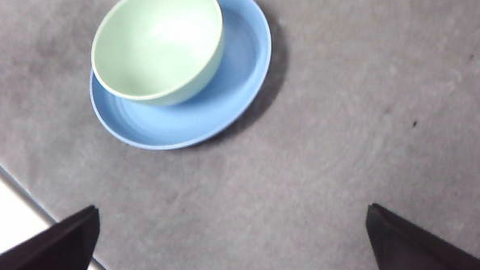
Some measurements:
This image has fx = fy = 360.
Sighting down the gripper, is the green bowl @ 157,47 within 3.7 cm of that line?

No

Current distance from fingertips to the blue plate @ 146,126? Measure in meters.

Around 0.268 m to the blue plate @ 146,126.

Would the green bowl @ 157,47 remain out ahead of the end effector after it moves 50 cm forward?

No

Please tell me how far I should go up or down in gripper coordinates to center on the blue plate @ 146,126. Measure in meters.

It's 0.061 m down.

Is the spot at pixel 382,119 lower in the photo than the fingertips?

No.

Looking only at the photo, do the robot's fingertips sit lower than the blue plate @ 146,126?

Yes.

